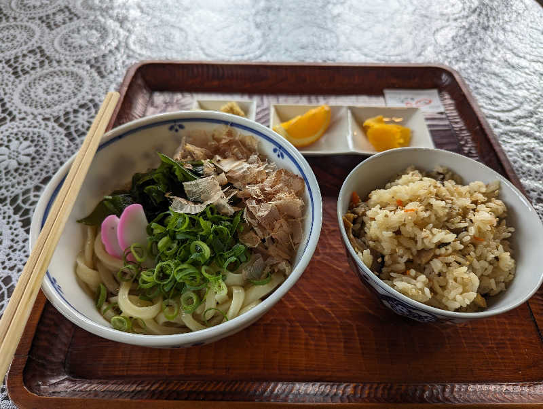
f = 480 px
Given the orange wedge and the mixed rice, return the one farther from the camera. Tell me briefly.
The farther one is the orange wedge.
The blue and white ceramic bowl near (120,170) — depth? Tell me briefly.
Maybe 0.347 m.
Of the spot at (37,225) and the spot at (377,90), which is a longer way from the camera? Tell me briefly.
The spot at (377,90) is more distant.
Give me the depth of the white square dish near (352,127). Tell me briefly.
0.425 m.
